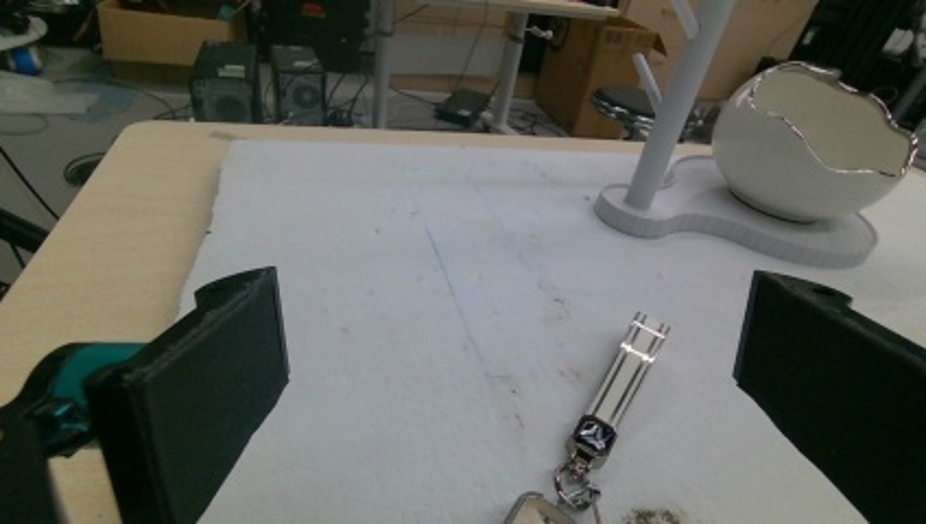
Any idea how wide the white egg-shaped bowl located at (796, 169) is? Roughly is fine.
=> 13 cm
